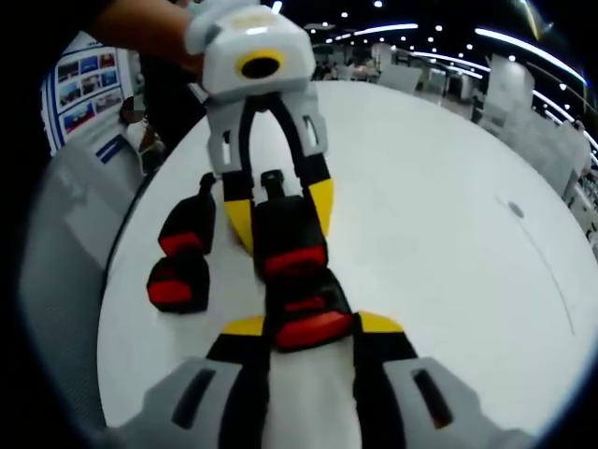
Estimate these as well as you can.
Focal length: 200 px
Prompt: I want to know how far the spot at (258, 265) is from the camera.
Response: 0.134 m.

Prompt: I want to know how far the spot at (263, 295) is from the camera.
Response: 0.139 m.

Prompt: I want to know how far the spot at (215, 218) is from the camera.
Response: 0.199 m.

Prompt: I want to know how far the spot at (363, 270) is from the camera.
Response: 0.149 m.

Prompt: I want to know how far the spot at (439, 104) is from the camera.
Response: 3.339 m.

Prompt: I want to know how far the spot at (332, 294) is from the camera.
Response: 0.108 m.

